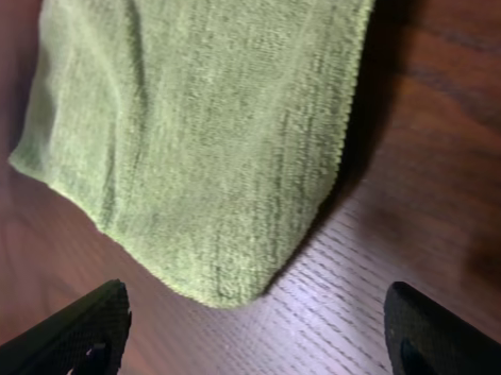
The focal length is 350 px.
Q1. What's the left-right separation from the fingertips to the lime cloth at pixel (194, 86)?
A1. Left 3.1 cm

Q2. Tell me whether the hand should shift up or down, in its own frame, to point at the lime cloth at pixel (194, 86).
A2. Up

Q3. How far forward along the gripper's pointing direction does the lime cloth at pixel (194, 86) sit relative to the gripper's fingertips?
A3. 11.1 cm

